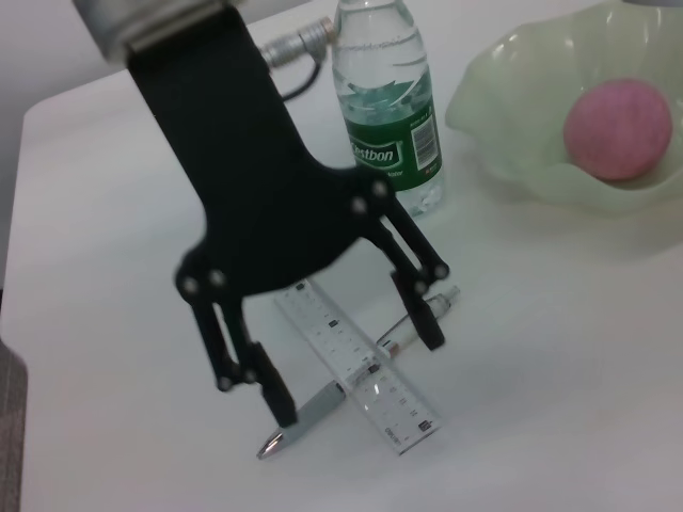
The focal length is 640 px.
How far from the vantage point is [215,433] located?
14.09 inches

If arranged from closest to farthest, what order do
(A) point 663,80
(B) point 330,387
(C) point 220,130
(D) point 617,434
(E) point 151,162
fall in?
(C) point 220,130 → (D) point 617,434 → (B) point 330,387 → (A) point 663,80 → (E) point 151,162

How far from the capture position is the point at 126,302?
457 millimetres

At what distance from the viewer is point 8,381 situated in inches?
54.64

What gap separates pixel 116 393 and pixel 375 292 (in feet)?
0.555

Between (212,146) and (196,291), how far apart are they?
0.055m

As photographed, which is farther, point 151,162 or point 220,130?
point 151,162

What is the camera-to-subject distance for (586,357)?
0.340 metres

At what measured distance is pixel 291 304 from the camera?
1.366 ft

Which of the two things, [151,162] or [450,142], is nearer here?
[450,142]

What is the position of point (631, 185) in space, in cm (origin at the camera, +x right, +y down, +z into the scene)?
(18.2, -4.7, 42.0)

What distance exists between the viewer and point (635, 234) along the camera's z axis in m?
0.395

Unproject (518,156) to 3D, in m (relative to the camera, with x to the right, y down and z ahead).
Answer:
(0.122, -0.073, 0.466)

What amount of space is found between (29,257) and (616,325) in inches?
17.29

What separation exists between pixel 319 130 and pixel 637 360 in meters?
0.336

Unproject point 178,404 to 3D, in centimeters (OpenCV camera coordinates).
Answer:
(-9.9, 8.6, 37.9)

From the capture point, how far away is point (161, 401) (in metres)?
0.383

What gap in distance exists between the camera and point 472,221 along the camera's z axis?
43.6 cm

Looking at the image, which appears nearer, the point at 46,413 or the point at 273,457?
the point at 273,457

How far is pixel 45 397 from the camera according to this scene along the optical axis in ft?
1.337

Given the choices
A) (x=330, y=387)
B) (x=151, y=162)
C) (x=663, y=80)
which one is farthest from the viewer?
(x=151, y=162)

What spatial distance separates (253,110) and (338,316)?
0.669 feet

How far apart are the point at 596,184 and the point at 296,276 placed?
204 mm
